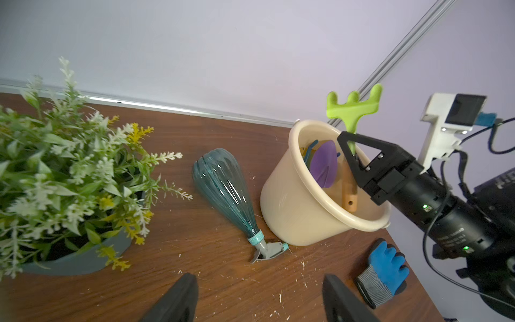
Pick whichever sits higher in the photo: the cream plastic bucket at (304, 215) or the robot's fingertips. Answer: the cream plastic bucket at (304, 215)
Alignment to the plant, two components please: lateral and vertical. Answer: left: 13.4 cm; up: 3.3 cm
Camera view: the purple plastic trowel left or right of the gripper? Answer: right
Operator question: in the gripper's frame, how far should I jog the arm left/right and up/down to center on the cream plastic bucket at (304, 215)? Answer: right: 7.9 cm; down: 10.6 cm
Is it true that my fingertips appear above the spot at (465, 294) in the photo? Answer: yes
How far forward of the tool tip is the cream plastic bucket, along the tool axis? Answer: 17.6 cm
